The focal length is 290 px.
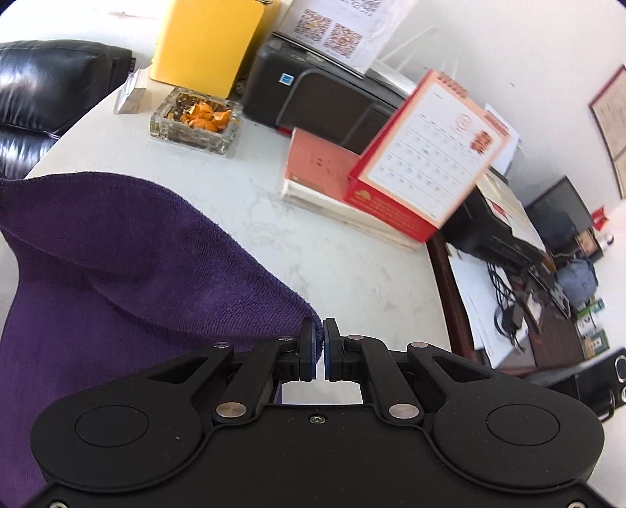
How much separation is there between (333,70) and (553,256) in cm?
140.4

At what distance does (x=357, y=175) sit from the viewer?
0.47 meters

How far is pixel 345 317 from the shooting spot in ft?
1.20

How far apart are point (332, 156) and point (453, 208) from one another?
228 mm

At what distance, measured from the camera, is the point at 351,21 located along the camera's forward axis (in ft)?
1.38

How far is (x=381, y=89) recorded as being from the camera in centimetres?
51.4

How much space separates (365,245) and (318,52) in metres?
0.39

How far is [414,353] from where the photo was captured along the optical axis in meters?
0.09

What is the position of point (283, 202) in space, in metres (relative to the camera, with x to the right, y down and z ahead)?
(-0.049, -0.084, 0.430)

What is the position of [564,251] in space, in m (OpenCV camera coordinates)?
(1.305, -0.041, 1.142)

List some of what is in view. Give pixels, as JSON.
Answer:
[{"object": "towel", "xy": [117, 266]}]

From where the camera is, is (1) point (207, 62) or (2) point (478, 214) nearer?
(1) point (207, 62)

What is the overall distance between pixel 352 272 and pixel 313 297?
0.273 feet

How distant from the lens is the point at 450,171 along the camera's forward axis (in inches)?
15.57

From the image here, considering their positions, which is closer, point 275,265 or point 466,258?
point 275,265

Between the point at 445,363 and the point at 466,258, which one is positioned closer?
the point at 445,363

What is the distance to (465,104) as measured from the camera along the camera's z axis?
0.33 meters

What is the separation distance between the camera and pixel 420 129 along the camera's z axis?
14.31 inches
